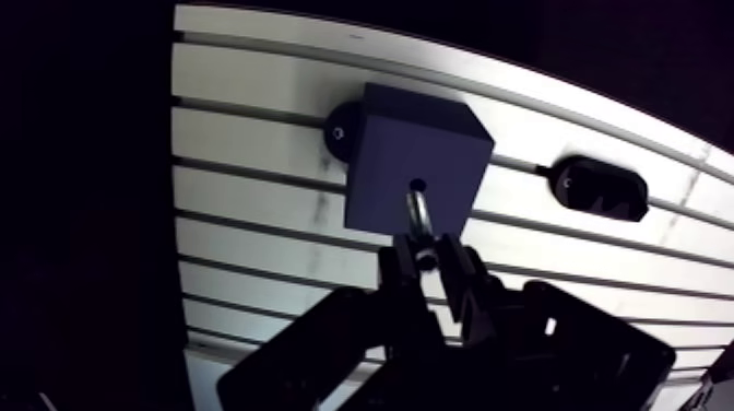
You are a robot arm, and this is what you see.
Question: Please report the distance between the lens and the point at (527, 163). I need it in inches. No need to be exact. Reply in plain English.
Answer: The camera is 12 in from the point at (527, 163).

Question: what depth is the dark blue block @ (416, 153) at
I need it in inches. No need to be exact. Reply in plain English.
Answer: Depth: 9 in.

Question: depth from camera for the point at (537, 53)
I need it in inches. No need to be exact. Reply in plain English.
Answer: Depth: 10 in.

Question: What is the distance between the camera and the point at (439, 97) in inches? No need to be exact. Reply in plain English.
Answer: Somewhere near 11 in.

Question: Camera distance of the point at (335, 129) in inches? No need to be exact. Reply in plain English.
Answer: I'd estimate 11 in.

